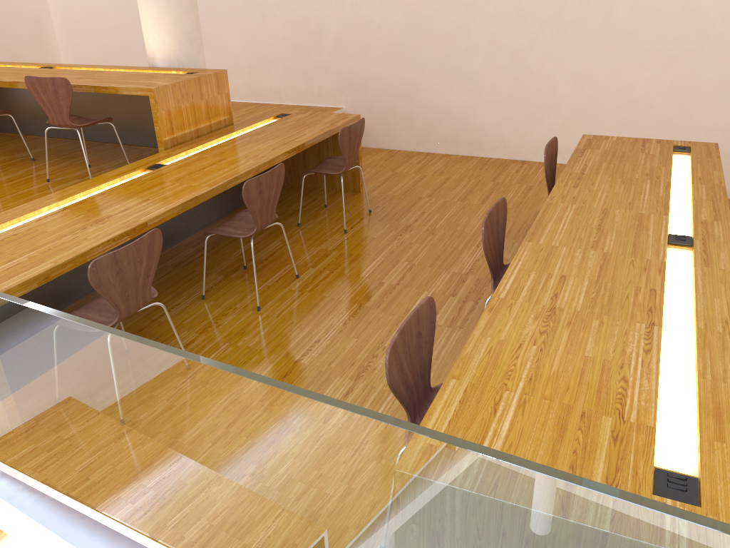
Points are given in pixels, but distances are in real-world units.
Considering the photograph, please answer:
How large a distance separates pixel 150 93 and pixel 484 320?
2.84m

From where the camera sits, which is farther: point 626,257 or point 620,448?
point 626,257

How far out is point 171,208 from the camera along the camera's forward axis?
301 cm

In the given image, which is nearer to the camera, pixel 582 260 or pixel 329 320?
pixel 582 260

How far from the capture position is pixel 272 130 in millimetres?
4368

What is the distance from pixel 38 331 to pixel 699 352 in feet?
6.16

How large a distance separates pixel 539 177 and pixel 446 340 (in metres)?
2.67

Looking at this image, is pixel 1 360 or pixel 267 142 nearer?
pixel 1 360

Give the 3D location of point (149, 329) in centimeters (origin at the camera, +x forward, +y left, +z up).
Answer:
(319, 109, -28)

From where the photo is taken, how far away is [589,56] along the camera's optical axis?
508 cm

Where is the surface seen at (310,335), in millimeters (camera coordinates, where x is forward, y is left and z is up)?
(3083, 266, -297)

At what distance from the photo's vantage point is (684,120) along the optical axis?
4994mm

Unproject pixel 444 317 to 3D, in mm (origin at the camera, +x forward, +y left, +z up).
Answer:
(3188, -401, -221)

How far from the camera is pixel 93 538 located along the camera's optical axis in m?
2.24

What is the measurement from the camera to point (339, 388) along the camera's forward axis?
2684mm

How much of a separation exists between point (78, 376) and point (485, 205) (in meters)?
3.38

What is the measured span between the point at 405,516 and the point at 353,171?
12.5ft

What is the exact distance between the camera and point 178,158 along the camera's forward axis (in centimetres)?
388

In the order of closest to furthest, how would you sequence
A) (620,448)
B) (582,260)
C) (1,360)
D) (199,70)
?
(620,448) < (1,360) < (582,260) < (199,70)

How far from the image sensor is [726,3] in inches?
180

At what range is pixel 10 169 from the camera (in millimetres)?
4566

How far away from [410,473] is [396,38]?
5042 millimetres

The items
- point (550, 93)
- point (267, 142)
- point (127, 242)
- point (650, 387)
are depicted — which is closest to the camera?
point (650, 387)
